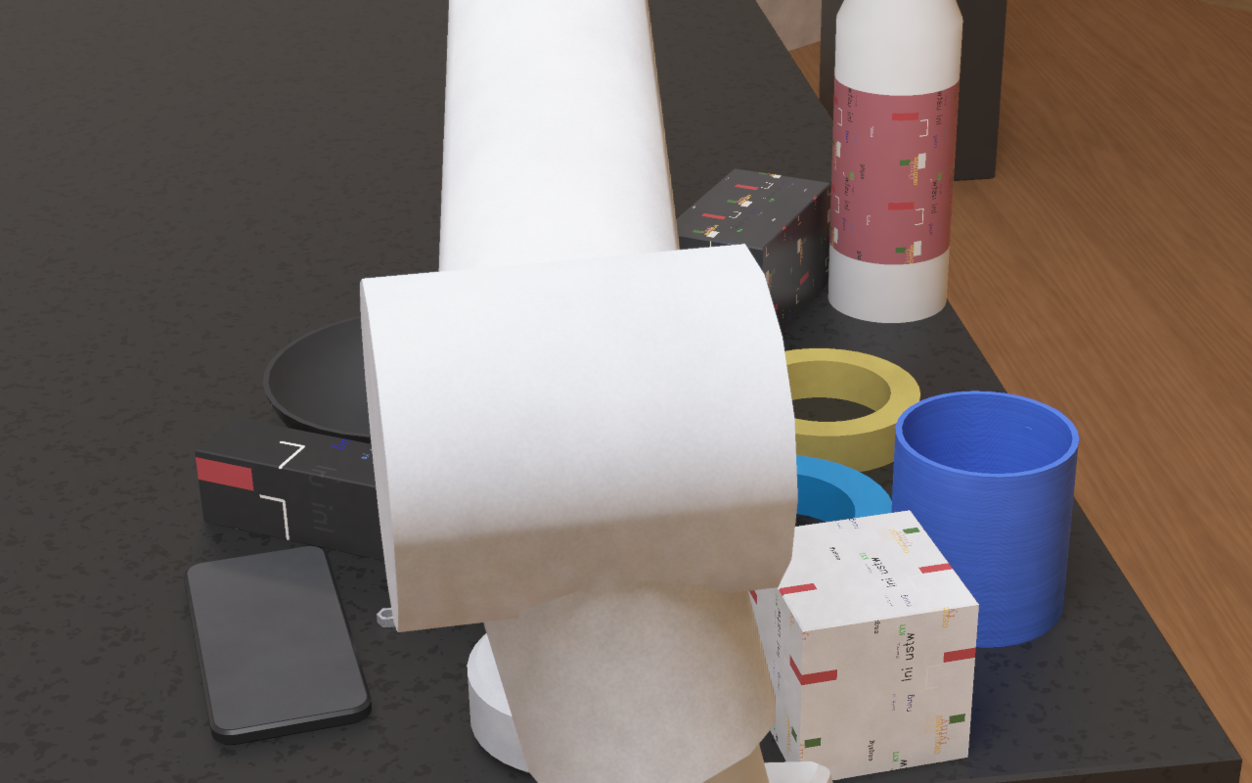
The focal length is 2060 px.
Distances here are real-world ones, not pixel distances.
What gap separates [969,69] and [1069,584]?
2874 millimetres

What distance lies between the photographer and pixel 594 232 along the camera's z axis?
43.1cm

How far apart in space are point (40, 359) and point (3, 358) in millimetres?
24

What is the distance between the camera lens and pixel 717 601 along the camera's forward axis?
41.4 centimetres

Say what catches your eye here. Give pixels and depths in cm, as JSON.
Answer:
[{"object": "mug", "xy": [993, 512], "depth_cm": 94.4}, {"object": "nut", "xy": [385, 618], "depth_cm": 100.0}]

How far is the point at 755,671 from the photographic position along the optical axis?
1.396ft

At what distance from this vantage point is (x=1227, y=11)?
4.819 metres

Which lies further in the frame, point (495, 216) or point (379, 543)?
point (379, 543)

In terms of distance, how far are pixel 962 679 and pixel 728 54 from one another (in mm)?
1000

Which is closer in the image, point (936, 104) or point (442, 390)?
point (442, 390)

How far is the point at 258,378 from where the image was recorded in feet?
4.086

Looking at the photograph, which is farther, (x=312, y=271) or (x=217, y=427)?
(x=312, y=271)

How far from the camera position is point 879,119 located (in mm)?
1240

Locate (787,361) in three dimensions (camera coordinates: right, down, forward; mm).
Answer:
(94, -17, 1199)

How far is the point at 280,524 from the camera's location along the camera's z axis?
1.073m

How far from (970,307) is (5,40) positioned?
74.86 inches

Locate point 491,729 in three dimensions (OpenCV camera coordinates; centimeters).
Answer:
(-5.8, 14.7, 89.6)

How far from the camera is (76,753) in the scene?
91.7cm
